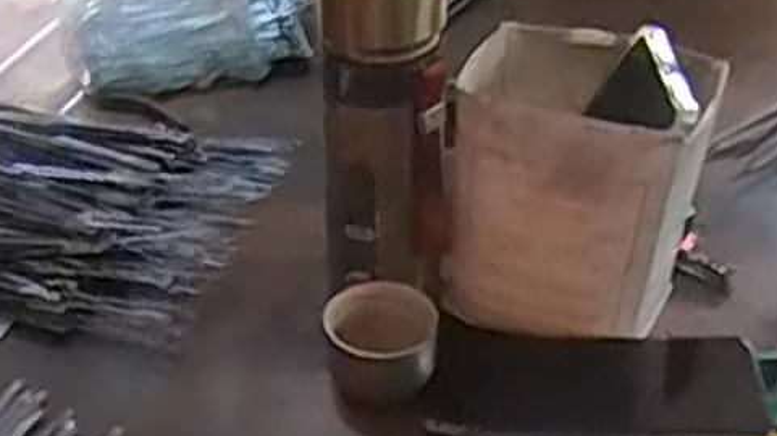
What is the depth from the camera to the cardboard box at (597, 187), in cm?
60.0
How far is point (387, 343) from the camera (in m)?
0.590
